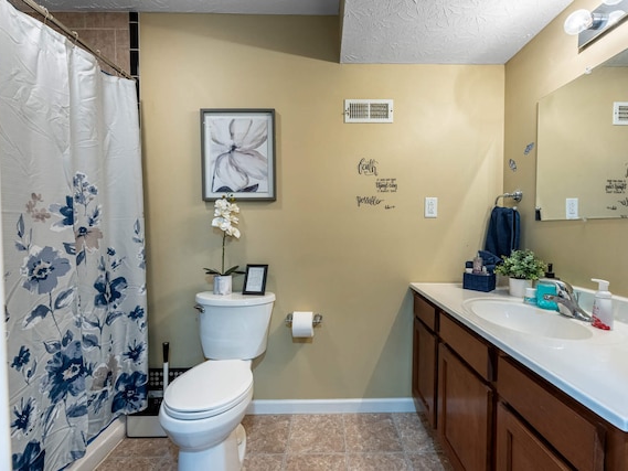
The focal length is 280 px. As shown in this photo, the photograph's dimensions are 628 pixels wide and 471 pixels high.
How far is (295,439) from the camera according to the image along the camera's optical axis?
5.09ft

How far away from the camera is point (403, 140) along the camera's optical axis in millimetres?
1691

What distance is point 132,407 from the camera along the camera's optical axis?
1.57 metres

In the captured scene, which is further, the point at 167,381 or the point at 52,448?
the point at 167,381

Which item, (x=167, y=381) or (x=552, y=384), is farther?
(x=167, y=381)

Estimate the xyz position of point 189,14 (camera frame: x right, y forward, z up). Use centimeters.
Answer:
(-73, 169, 130)

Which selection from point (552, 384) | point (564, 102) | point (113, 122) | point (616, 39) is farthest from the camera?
point (113, 122)

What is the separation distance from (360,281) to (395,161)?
2.53 ft

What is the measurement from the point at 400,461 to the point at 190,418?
104 centimetres

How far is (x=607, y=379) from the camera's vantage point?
603 millimetres

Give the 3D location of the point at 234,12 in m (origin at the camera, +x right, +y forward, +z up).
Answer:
(-0.46, 1.67, 1.31)

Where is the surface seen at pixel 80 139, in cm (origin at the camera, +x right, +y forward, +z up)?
(-103, 129, 42)

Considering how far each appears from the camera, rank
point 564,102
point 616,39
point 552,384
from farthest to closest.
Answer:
point 564,102 → point 616,39 → point 552,384

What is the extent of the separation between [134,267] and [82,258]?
266 mm

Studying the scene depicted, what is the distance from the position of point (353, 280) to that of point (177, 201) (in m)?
1.18

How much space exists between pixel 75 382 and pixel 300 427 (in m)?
1.13

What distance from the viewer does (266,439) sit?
1563 mm

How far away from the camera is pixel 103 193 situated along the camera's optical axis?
142 centimetres

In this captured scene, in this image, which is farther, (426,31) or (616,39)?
(426,31)

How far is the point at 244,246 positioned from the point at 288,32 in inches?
51.4

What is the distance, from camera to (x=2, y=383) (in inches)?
15.8

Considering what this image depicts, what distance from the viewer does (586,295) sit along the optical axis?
1.12 metres

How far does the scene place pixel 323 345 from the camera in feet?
5.74
